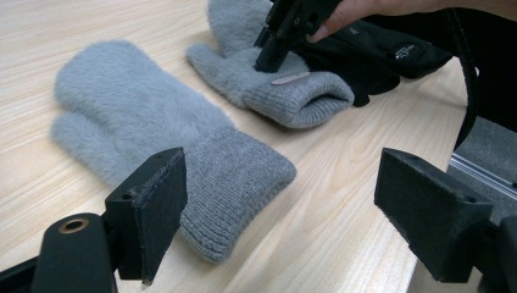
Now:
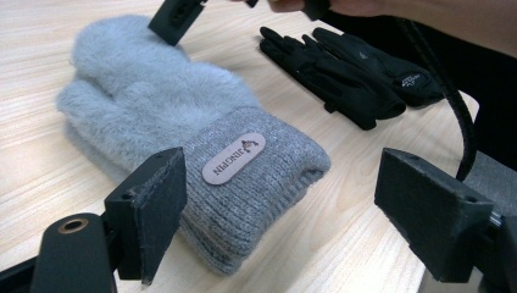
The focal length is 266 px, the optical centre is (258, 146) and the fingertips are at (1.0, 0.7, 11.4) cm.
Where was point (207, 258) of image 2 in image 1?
[197, 247]
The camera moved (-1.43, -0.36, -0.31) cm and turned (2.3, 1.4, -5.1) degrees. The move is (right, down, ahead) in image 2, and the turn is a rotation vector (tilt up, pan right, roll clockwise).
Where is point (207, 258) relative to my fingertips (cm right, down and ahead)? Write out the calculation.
In image 1: (197, 247)
Lens distortion: small
Corrected for the turn = (197, 247) rotated by (-2.3, -1.4, 5.1) degrees = (180, 254)
Disparity in x = 180 - 207 = -27 px
Pixels from centre = 180 - 258 = -78 px
Depth = (focal length × move right - pixels from centre × move ahead) / disparity = (266 × (-1.43) - (-78) × (-0.31)) / (-27) = (-380.38 - 24.18) / (-27) = -404.56 / (-27) = 15.0 cm
Right of the camera = (x - centre x) × depth / focal length = (207 - 258) × 15.0 / 266 = -2.9 cm
Down from the camera = (y - centre y) × depth / focal length = (258 - 146) × 15.0 / 266 = 6.3 cm
From the fingertips = (right, down, depth) - fingertips = (-2.9, 6.3, 15.0) - (1.0, 0.7, 11.4) = (-3.9, 5.6, 3.6) cm
Between the fingers? no
